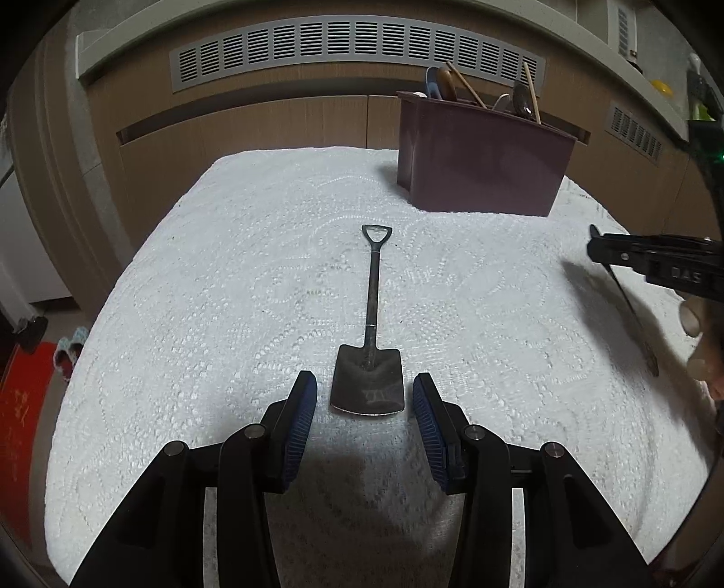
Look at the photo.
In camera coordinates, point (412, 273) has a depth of 18.1 cm.
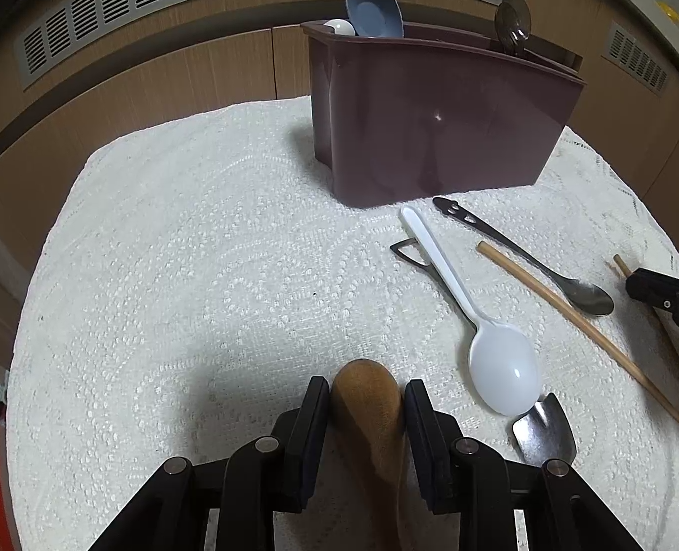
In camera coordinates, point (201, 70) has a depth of 24.7 cm.
